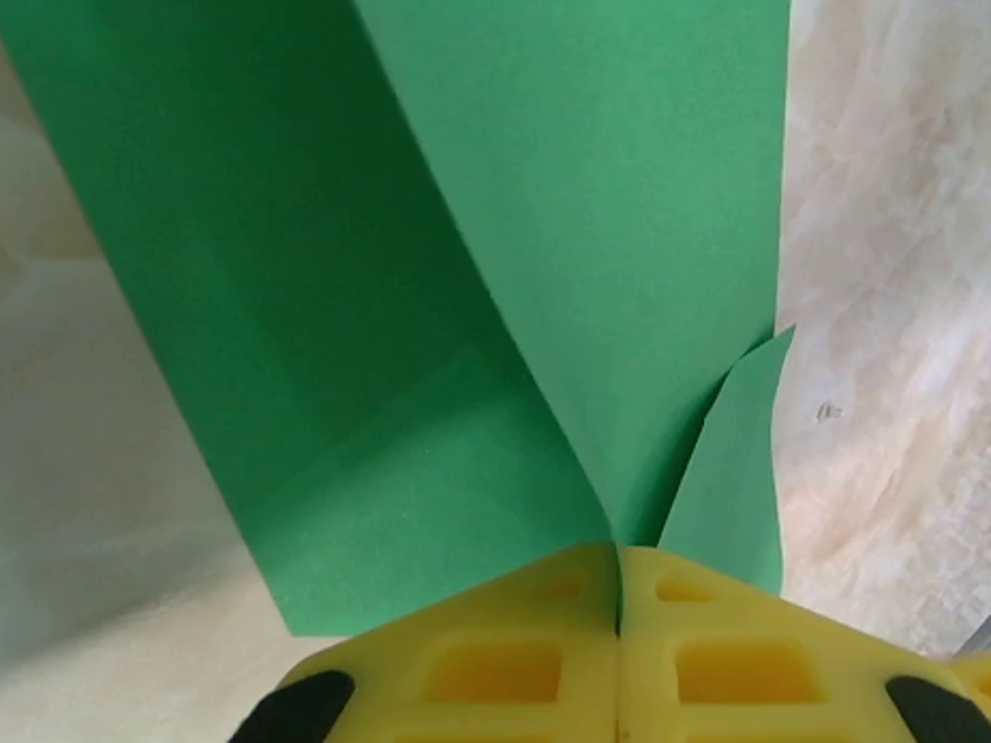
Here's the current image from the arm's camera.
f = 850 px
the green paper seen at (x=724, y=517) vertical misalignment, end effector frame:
down 4.7cm
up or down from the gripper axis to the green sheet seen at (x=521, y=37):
up
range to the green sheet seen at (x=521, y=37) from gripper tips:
6.2cm
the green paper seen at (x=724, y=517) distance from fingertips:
8.2cm
